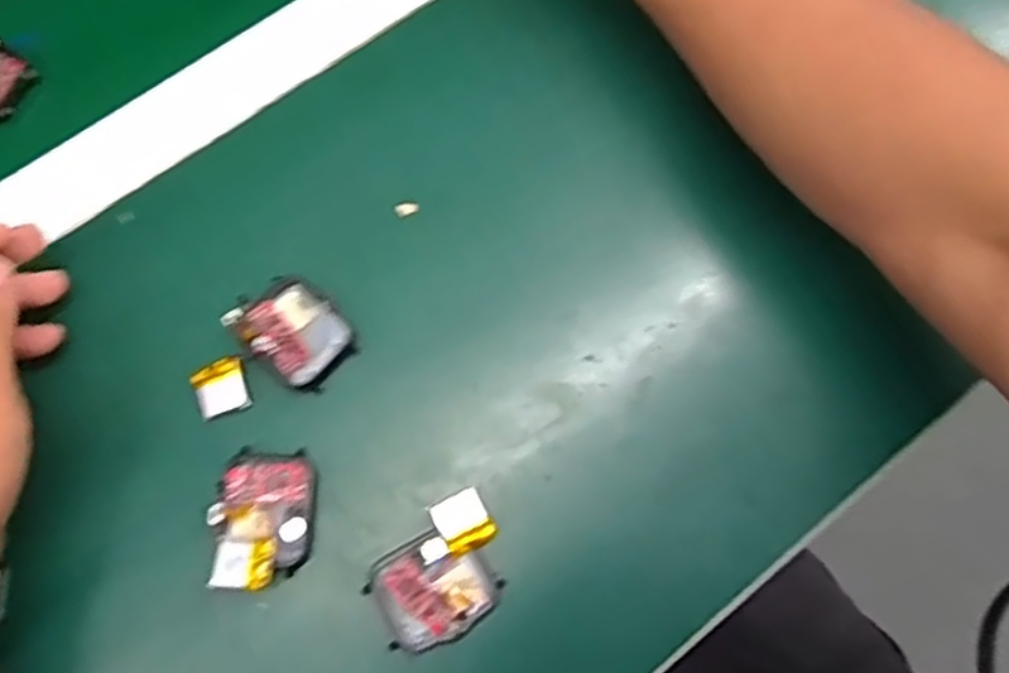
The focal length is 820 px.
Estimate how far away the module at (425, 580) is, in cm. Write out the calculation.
Edges: (363, 592), (496, 523)
Actual size ≈ 5.8 cm
Size in the image = √((496 - 363)² + (592 - 523)²) = 150 px
Depth = focal length × actual size / size in the image = 820 × 5.8 / 150 = 31.7 cm
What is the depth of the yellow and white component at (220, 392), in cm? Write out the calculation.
Edges: (195, 396), (245, 379)
Actual size ≈ 2.2 cm
Size in the image = √((245 - 195)² + (396 - 379)²) = 53 px
Depth = focal length × actual size / size in the image = 820 × 2.2 / 53 = 34.0 cm
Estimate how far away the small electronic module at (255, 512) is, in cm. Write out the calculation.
Edges: (252, 450), (252, 591)
Actual size ≈ 5.6 cm
Size in the image = 591 - 450 = 141 px
Depth = focal length × actual size / size in the image = 820 × 5.6 / 141 = 32.6 cm
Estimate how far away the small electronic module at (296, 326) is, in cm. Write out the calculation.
Edges: (238, 304), (317, 383)
Actual size ≈ 4.8 cm
Size in the image = √((317 - 238)² + (383 - 304)²) = 112 px
Depth = focal length × actual size / size in the image = 820 × 4.8 / 112 = 35.1 cm
